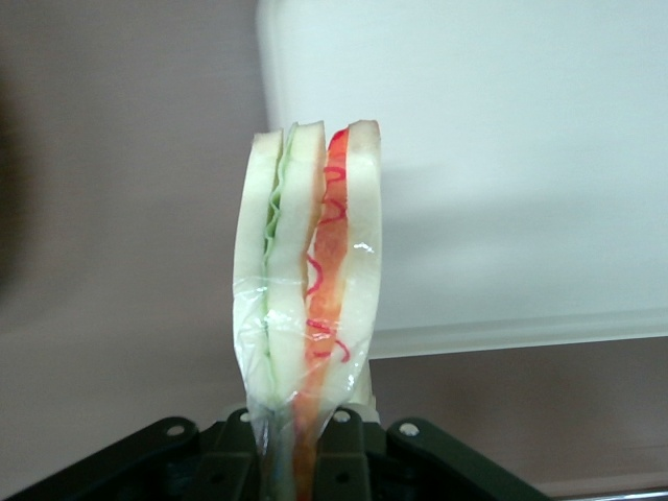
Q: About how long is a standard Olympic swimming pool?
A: An Olympic swimming pool is 50 metres long.
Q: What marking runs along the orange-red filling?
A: It has thin, squiggly pinkish-red lines along it.
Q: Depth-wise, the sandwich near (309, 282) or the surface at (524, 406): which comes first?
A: sandwich near (309, 282)
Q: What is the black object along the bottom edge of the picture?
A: It is the gripper, with its two dark arms spreading out to the sides.
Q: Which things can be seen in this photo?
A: A wrapped sandwich, a black gripper, and a pale tray on a greyish-brown surface are in view.
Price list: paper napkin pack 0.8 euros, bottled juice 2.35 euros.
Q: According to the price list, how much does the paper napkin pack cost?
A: 0.8 euros
